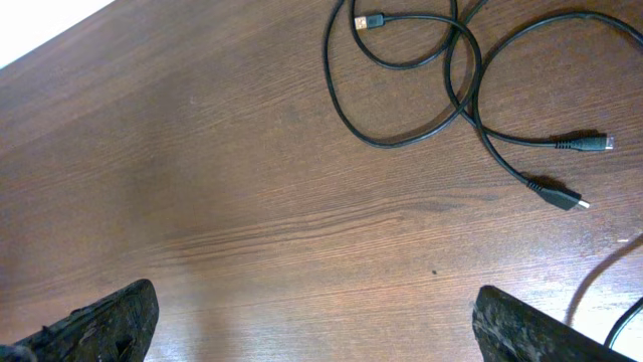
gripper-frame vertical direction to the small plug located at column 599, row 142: down
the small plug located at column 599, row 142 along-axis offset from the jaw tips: 22.2 cm
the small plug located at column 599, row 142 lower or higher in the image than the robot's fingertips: higher
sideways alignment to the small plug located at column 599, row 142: right: 26.3 cm
